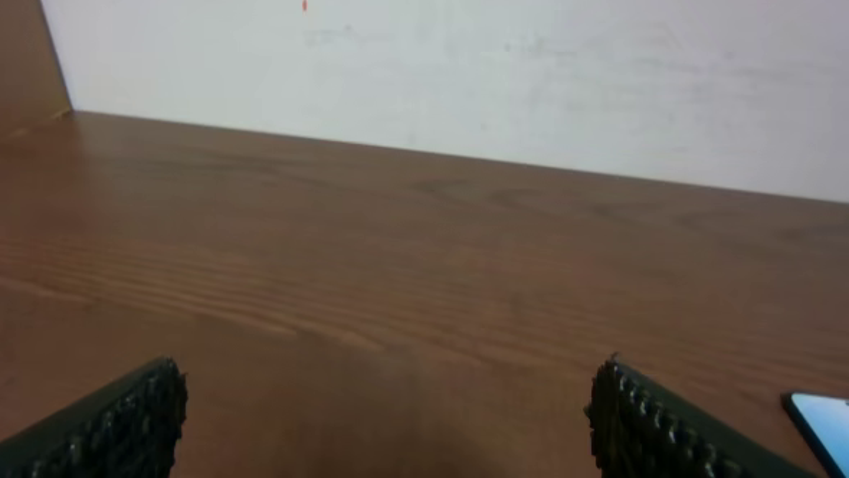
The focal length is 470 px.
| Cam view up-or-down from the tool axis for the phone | down |
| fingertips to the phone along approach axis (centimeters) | 13.9 |
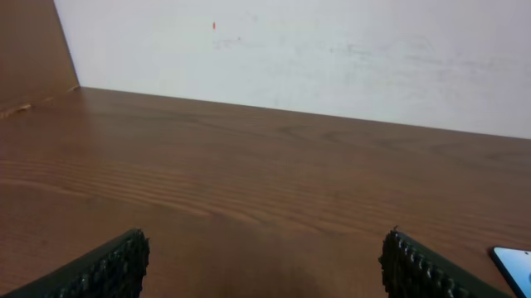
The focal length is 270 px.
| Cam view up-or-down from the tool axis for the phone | down |
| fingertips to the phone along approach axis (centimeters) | 14.0 |
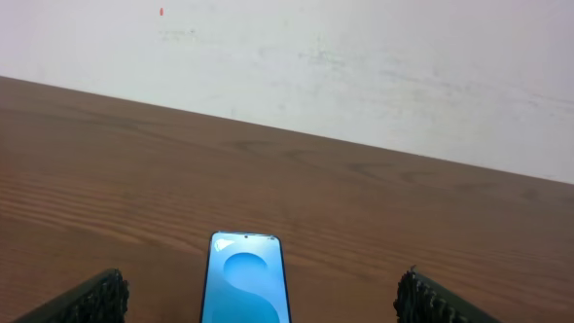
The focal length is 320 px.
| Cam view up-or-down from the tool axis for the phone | down |
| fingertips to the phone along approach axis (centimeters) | 11.8 |
